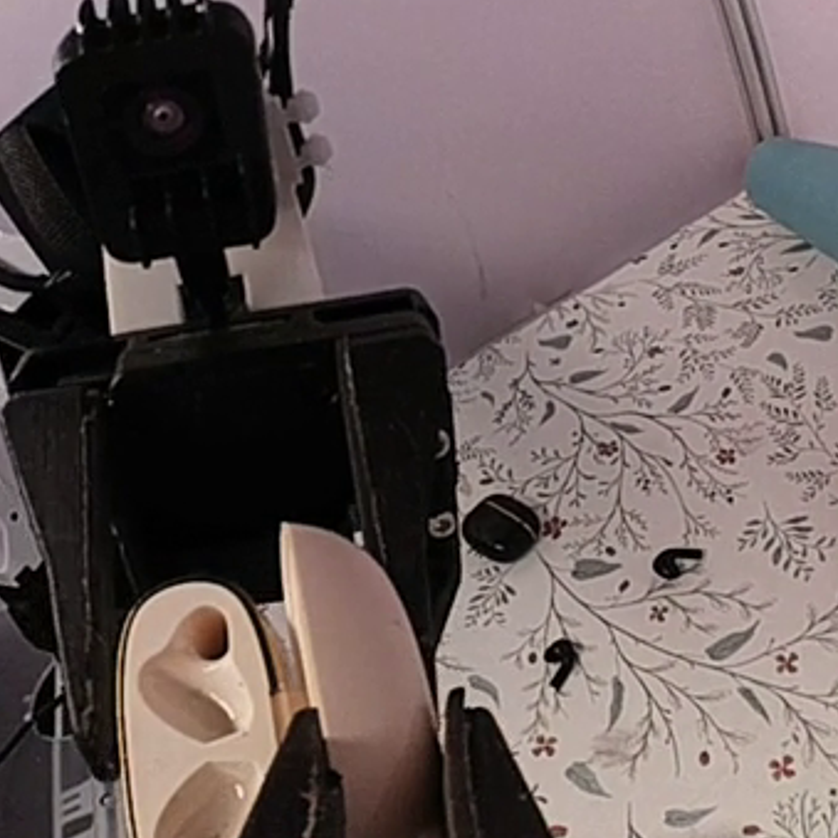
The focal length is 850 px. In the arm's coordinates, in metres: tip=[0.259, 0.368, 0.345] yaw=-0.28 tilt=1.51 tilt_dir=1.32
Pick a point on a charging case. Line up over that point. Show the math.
Charging case: pixel (213, 688)
Going straight down, the gripper lands at: (395, 743)
Gap right in the picture: about -0.024 m
Gap up in the picture: about 0.011 m
Picture right, in the arm's axes = (cos(yaw), sin(yaw)) = (cos(-0.28), sin(-0.28)) = (0.961, -0.276)
Picture up, in the arm's axes = (-sin(yaw), cos(yaw)) = (0.276, 0.961)
Move = gap right * picture right + gap up * picture up = -0.024 * (0.961, -0.276) + 0.011 * (0.276, 0.961) = (-0.020, 0.017) m
Target = tip + move = (0.259, 0.368) + (-0.020, 0.017) = (0.239, 0.385) m
Distance to move = sqrt((-0.020)^2 + 0.017^2) = 0.026 m
Lined up before the move (within 0.02 m)? 0.026 >= 0.02, so no
